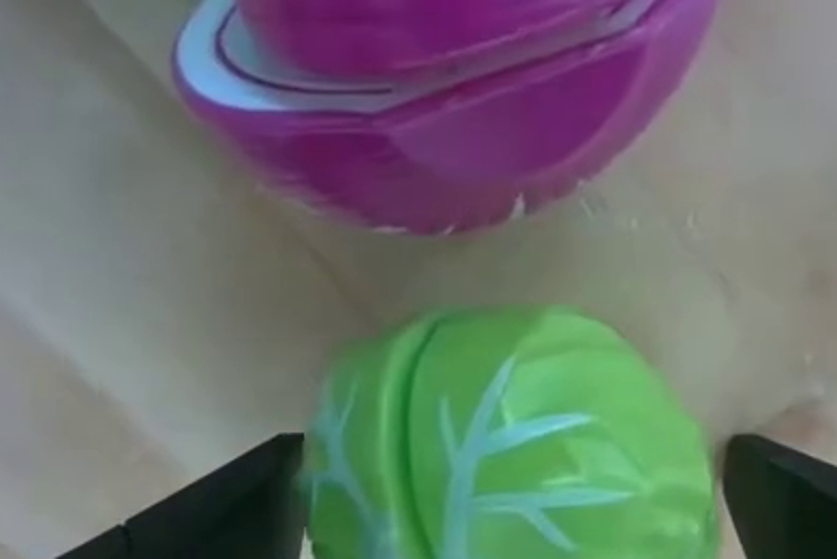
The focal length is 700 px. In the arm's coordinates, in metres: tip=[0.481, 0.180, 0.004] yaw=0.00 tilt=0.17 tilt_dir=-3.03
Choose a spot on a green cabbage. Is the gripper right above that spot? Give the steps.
Green cabbage: at (508, 493)
Going straight down, the gripper lands at: (539, 466)
Offset right in the picture ≈ -0.002 m
Offset up in the picture ≈ 0.015 m (as if seen from straight overhead; perspective puts the point's pixel below the landing spot)
Picture right, in the arm's axes = (cos(yaw), sin(yaw)) = (cos(0.00), sin(0.00)) = (1.000, 0.000)
Picture up, in the arm's axes = (-sin(yaw), cos(yaw)) = (0.000, 1.000)
Move = offset right · picture right + offset up · picture up = -0.002 · (1.000, 0.000) + 0.015 · (0.000, 1.000) = (-0.002, 0.015) m
Goal = tip + move = (0.481, 0.180) + (-0.002, 0.015) = (0.479, 0.195) m
Distance to move = √((-0.002)² + 0.015²) = 0.015 m
Lined up (within 0.02 m)? 0.015 < 0.02, so yes
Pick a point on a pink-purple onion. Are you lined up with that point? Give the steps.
Pink-purple onion: at (431, 80)
Going straight down, the gripper lands at: (539, 466)
Offset right in the picture ≈ -0.008 m
Offset up in the picture ≈ 0.057 m
Picture right, in the arm's axes = (cos(yaw), sin(yaw)) = (cos(0.00), sin(0.00)) = (1.000, 0.000)
Picture up, in the arm's axes = (-sin(yaw), cos(yaw)) = (0.000, 1.000)
Move = offset right · picture right + offset up · picture up = -0.008 · (1.000, 0.000) + 0.057 · (0.000, 1.000) = (-0.008, 0.057) m
Goal = tip + move = (0.481, 0.180) + (-0.008, 0.057) = (0.473, 0.237) m
Distance to move = √((-0.008)² + 0.057²) = 0.058 m
Lined up (within 0.02 m)? 0.058 ≥ 0.02, so no
